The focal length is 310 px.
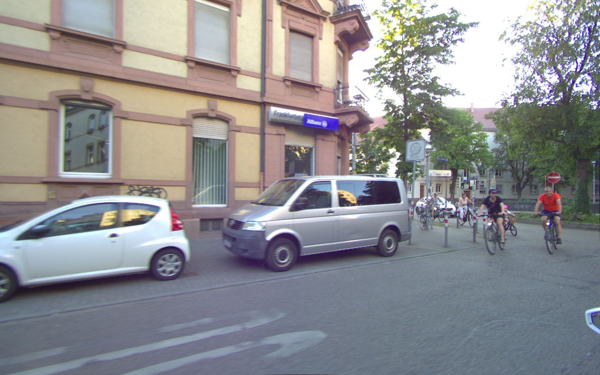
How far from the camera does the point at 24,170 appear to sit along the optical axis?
7697 millimetres

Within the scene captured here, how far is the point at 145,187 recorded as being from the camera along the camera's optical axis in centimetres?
913

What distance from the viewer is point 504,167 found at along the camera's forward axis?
53515 mm

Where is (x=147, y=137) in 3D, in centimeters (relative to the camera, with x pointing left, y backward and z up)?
(460, -910, 149)

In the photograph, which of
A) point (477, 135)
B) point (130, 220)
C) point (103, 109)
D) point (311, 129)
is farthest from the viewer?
point (477, 135)

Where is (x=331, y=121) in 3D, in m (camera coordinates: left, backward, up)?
(-1.11, -11.88, 2.54)

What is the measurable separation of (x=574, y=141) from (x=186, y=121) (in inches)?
766

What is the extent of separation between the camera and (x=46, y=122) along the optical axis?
7.87 metres

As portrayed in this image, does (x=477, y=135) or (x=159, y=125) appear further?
(x=477, y=135)

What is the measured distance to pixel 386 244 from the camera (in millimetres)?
7703

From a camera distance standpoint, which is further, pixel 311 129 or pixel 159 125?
pixel 311 129

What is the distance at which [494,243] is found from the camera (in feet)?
27.5

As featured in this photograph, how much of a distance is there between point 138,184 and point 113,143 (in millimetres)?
1276

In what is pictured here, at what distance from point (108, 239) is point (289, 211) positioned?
317 cm

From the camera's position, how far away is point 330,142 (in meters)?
12.4

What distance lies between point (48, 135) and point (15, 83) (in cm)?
136

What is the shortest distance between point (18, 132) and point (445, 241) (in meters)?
11.9

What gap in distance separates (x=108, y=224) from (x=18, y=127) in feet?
16.5

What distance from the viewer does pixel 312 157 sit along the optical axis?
12161mm

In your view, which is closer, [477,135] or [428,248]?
[428,248]

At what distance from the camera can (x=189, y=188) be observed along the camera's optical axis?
9752 mm

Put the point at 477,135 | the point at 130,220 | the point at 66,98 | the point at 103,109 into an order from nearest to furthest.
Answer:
the point at 130,220, the point at 66,98, the point at 103,109, the point at 477,135

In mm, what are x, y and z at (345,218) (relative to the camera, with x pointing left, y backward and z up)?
(-993, -7009, -628)
